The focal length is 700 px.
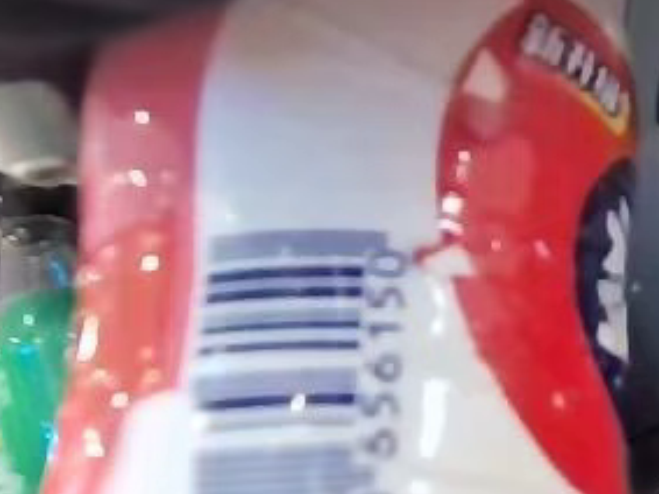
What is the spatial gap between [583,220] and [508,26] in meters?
0.018

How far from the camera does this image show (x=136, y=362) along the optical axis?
2.18 inches

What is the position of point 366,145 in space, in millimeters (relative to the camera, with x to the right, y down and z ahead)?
(3, -8, 55)

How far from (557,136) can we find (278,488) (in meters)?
0.035

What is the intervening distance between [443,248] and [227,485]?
2.2 cm

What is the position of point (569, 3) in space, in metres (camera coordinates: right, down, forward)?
(0.022, -0.023, 0.061)

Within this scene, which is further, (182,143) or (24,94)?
(24,94)

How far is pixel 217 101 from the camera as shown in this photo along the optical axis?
0.188ft

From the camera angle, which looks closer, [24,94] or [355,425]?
[355,425]

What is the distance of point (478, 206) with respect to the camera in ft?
0.179

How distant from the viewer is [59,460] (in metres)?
0.059

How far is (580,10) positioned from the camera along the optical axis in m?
0.061

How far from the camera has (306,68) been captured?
0.057 metres

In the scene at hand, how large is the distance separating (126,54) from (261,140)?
15 millimetres

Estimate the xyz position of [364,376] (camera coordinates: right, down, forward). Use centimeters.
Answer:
(0.3, 0.9, 5.0)

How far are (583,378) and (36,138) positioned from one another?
64 mm

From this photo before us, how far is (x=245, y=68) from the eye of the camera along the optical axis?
0.057 m

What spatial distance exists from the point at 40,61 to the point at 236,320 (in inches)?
1.18

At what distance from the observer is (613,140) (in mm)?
62

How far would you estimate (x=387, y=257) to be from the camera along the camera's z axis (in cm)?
5.3

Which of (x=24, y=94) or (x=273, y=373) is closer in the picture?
(x=273, y=373)
